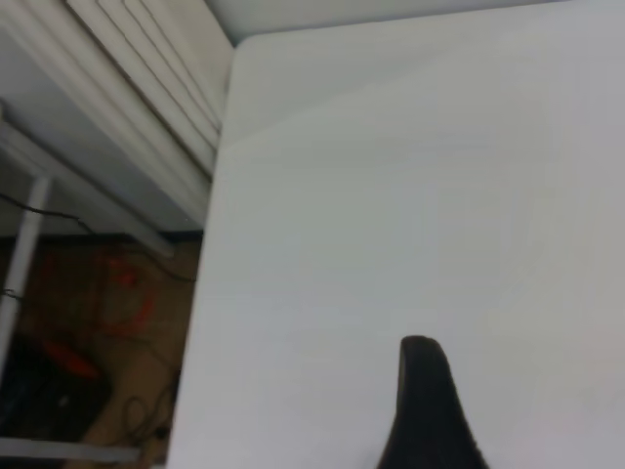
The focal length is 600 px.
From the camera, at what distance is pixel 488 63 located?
70.9 centimetres

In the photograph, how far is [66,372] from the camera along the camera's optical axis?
1.569 m

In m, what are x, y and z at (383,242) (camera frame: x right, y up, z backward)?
(0.072, -0.001, -0.667)

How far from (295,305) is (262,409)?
11.7 cm

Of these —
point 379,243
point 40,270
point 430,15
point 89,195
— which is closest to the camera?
point 379,243

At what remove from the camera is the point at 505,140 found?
670mm

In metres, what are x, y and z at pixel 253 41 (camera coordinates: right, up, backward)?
(-0.089, 0.271, -0.813)

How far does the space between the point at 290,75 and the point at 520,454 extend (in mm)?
520

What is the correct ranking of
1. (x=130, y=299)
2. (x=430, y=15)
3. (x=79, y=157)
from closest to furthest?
(x=430, y=15) → (x=79, y=157) → (x=130, y=299)

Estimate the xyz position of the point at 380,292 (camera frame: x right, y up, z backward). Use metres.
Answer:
(0.067, -0.055, -0.650)

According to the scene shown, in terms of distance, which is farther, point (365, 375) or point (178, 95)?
point (178, 95)

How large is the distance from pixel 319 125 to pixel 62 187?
0.845 meters

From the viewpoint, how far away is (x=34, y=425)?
1488 mm

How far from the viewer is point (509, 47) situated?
2.329 ft

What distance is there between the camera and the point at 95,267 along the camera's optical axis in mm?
1876

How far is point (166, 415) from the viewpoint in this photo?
1.652m

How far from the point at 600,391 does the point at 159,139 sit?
622 mm

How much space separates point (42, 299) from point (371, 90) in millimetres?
1519

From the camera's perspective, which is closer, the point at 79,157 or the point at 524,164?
the point at 524,164

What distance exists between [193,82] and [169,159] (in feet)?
0.406

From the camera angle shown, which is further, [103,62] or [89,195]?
[89,195]

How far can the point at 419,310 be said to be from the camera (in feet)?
2.077

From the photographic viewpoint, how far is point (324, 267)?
0.677 m
